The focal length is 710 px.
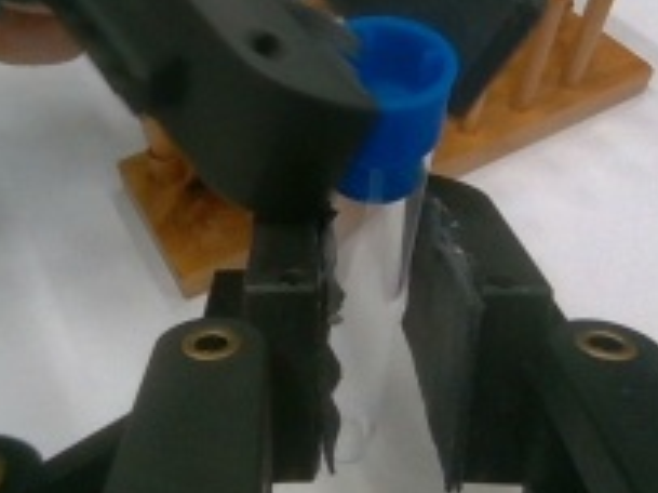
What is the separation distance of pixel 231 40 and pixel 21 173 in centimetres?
26.3

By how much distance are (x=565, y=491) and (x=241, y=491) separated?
0.040 m

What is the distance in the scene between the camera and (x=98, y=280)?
0.868 feet

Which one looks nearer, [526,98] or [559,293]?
[559,293]

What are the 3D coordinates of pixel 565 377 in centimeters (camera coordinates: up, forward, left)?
(-1.2, 6.9, -2.3)

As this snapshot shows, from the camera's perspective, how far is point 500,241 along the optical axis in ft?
0.291

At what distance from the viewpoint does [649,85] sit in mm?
344

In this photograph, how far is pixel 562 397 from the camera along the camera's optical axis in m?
0.070

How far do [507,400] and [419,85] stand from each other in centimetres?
3.8

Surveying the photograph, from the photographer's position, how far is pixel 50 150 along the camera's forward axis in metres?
0.307

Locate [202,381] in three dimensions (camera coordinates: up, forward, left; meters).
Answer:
(-0.012, 0.066, 0.012)

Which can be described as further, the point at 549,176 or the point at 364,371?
the point at 549,176

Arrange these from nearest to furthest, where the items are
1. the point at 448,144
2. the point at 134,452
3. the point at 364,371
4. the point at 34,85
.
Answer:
the point at 134,452 → the point at 364,371 → the point at 448,144 → the point at 34,85

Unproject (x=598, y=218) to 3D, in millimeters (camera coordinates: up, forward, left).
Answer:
(12, 290, -109)

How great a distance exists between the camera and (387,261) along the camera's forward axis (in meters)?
0.086

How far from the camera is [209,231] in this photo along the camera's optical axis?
0.855 ft

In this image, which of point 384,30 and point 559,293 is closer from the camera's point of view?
point 384,30

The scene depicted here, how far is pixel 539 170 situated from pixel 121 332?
185 millimetres

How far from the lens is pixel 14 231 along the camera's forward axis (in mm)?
278

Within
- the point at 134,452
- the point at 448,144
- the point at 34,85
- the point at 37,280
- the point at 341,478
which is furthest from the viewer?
the point at 34,85

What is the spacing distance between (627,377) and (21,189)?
27.6cm

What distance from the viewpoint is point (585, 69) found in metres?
0.326
